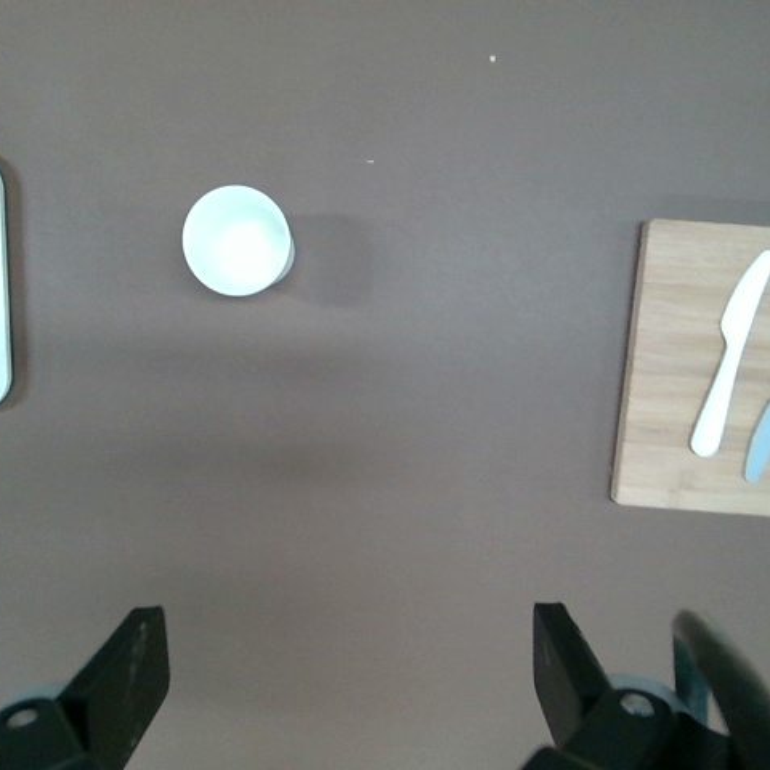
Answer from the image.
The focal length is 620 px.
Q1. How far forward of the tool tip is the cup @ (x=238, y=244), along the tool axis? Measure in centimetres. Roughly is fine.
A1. About 37 centimetres

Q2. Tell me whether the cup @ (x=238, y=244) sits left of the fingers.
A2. Yep

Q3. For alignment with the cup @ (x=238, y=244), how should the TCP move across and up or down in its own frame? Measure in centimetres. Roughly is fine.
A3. Left 11 centimetres / up 14 centimetres

